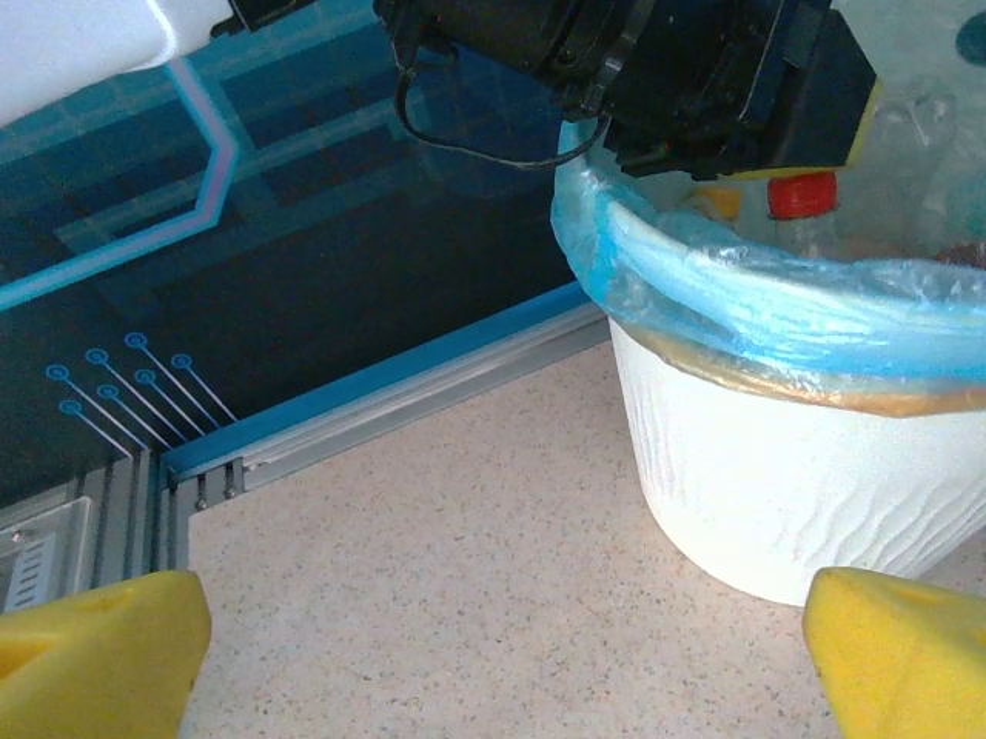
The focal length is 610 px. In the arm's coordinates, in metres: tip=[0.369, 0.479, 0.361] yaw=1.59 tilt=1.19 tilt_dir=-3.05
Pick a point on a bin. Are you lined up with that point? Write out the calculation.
Bin: pixel (771, 493)
Spot straight below the gripper: below the image
Gap right in the image ≈ 0.095 m
Gap up in the image ≈ 0.108 m
Image right, in the arm's axes = (cos(yaw), sin(yaw)) = (cos(1.59), sin(1.59)) = (-0.019, 1.000)
Image up, in the arm's axes = (-sin(yaw), cos(yaw)) = (-1.000, -0.019)
Move = gap right · image right + gap up · image up = 0.095 · (-0.019, 1.000) + 0.108 · (-1.000, -0.019) = (-0.110, 0.093) m
Target = tip + move = (0.369, 0.479) + (-0.110, 0.093) = (0.259, 0.572) m
Length of the move = √((-0.110)² + 0.093²) = 0.144 m
Lined up (within 0.02 m)? 0.144 ≥ 0.02, so no
